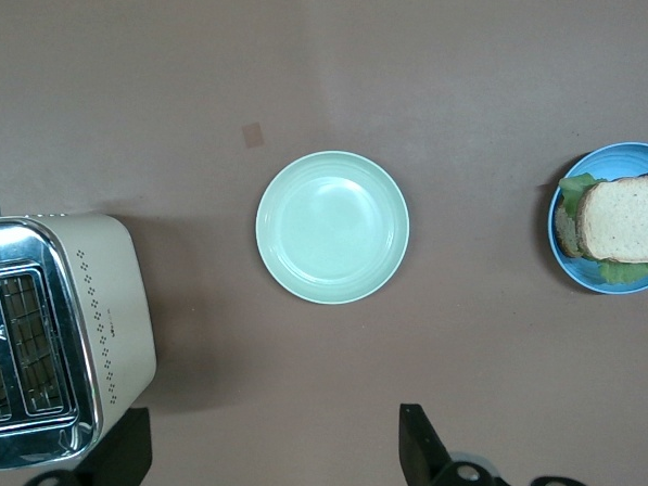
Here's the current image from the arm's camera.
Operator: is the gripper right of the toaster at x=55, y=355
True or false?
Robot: True.
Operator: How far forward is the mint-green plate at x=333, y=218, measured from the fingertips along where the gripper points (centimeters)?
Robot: 40.5cm.
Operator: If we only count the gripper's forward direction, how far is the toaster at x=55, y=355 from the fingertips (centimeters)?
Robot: 23.8cm.
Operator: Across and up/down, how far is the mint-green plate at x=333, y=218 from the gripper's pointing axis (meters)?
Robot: 0.049m to the right / 0.077m up.
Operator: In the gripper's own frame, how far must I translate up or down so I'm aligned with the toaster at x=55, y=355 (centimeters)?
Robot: 5.5cm down.
